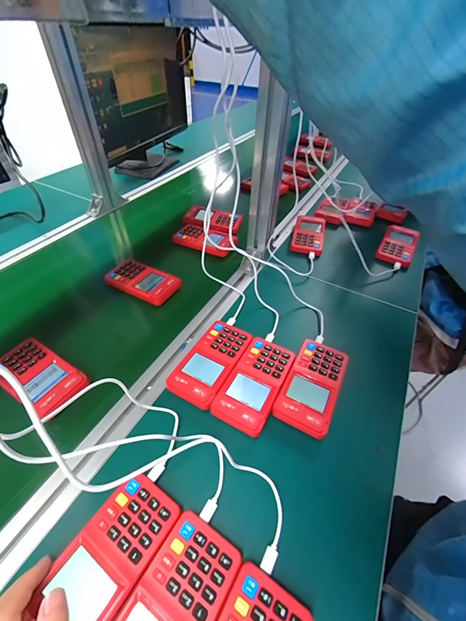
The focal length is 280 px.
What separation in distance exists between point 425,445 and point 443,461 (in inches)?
3.14

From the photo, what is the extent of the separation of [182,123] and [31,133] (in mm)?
1181

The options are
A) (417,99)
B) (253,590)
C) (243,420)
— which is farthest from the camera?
(243,420)

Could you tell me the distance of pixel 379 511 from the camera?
12.25 inches

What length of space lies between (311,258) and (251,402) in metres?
0.38

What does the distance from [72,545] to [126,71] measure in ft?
3.21

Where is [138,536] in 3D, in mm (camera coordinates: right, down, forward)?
(-88, 212, 259)

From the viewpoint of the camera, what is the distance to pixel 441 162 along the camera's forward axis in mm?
123

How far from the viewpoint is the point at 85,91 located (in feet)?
1.90

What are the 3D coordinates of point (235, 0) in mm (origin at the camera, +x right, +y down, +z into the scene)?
(1, -155, 138)

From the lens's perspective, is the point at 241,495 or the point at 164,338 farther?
the point at 164,338

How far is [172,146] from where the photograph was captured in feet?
3.56

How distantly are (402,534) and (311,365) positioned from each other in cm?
29.7

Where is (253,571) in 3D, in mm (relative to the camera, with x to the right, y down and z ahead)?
(18, 232, 247)

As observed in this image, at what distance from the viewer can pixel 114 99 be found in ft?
2.37

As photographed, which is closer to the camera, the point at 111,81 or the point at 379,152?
the point at 379,152

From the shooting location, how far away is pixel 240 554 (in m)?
0.26

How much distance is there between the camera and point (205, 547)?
256 mm

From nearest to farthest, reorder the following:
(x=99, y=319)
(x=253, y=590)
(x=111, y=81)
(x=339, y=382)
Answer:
(x=253, y=590) → (x=339, y=382) → (x=111, y=81) → (x=99, y=319)

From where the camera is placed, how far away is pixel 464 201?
0.12 metres

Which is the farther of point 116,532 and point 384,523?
point 384,523

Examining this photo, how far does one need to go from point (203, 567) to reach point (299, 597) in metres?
0.09

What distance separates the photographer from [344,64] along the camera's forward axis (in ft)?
0.40
